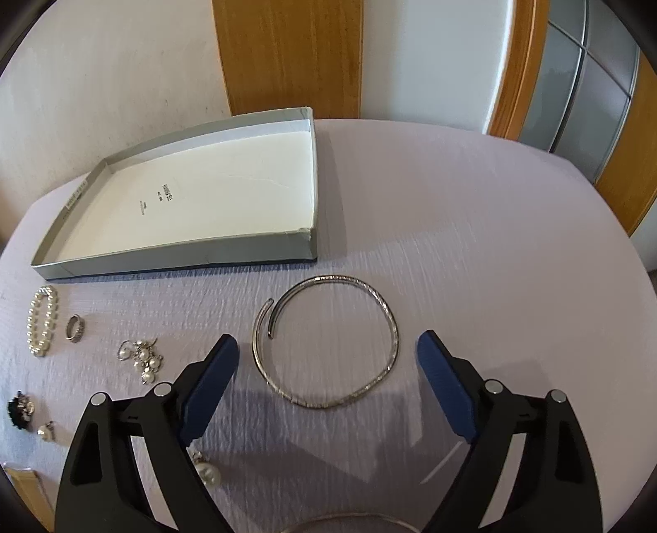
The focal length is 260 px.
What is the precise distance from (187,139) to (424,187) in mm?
262

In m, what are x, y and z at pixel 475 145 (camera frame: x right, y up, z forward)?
(0.180, 0.149, 0.252)

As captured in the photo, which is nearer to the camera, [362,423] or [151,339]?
[362,423]

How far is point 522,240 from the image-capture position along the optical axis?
0.534 feet

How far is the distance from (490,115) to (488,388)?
37.0cm

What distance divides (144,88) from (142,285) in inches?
11.52

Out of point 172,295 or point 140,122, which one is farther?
point 140,122

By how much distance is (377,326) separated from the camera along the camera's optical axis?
12.8cm

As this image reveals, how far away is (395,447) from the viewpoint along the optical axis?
92mm

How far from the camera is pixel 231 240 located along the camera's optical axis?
0.126m

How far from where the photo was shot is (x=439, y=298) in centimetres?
13.6

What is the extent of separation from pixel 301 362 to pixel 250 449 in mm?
51

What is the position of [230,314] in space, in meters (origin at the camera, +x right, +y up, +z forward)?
(-0.054, -0.026, 0.132)

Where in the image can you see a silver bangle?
(329, 342)

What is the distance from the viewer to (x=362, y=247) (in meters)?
0.157

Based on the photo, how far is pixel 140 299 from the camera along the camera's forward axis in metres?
0.136

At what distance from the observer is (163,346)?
119mm

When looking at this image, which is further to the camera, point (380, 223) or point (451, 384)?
point (380, 223)
